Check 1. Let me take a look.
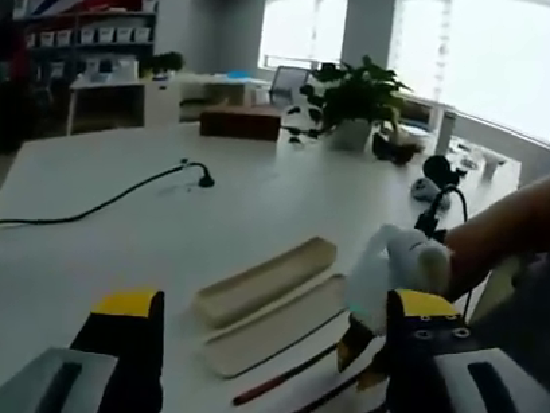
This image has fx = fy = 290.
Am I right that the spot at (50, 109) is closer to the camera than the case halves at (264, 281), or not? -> no
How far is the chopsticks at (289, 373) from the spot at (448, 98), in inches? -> 106.0 inches
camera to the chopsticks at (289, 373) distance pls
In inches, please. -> 11.2 inches
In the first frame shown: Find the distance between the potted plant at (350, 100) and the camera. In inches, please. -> 38.5 inches
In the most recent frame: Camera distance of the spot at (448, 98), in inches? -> 84.0 inches
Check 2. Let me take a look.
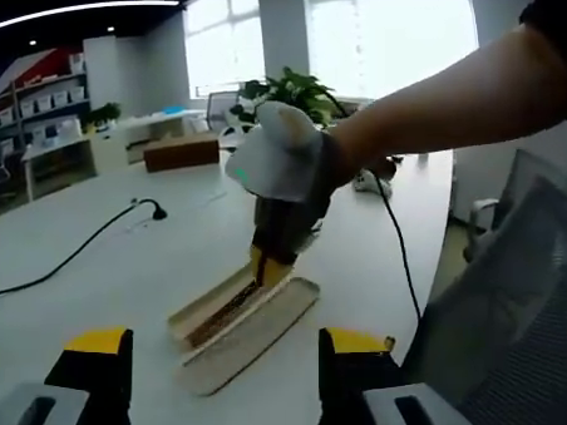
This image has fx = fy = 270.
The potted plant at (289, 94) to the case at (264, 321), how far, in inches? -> 35.1 inches
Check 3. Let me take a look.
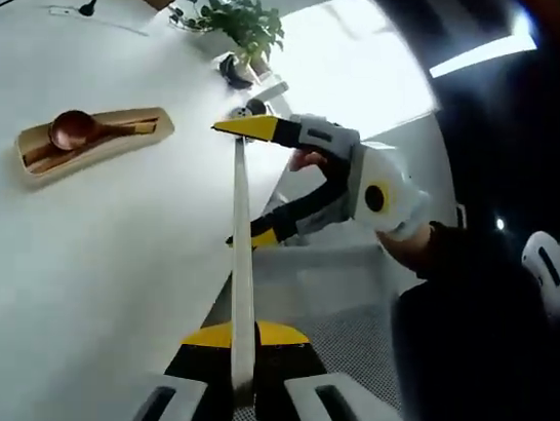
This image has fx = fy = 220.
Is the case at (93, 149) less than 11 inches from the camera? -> yes
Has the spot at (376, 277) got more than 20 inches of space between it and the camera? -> no
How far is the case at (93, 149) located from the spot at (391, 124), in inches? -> 111.1 inches
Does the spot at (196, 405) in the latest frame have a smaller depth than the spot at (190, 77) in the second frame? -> yes
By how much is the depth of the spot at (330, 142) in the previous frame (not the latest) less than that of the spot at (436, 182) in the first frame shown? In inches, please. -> 20.4 inches
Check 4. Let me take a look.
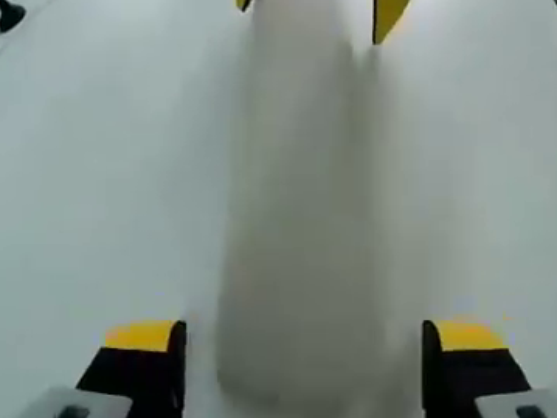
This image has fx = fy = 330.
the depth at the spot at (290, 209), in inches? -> 5.9 inches
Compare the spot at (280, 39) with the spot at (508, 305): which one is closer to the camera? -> the spot at (508, 305)
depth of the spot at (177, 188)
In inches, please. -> 6.2 inches
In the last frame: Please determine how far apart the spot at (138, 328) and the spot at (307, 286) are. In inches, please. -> 2.8 inches
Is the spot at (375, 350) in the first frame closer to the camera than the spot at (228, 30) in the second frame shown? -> yes
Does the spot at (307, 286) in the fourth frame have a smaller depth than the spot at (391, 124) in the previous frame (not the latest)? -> yes
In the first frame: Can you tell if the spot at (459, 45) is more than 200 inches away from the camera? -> no
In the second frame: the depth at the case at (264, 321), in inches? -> 13.8 inches
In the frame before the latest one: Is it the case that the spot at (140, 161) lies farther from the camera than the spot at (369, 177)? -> yes
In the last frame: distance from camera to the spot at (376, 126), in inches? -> 6.6 inches
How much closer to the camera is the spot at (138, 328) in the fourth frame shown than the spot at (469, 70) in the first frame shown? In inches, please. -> 69.8 inches
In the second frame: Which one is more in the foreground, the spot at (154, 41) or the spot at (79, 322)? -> the spot at (79, 322)
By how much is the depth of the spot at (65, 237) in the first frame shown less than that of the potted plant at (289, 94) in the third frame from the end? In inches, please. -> 22.8 inches
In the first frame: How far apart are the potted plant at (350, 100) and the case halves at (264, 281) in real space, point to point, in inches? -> 32.1 inches
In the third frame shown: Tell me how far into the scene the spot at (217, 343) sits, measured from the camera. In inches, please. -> 3.0 inches
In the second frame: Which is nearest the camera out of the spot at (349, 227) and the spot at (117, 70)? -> the spot at (349, 227)
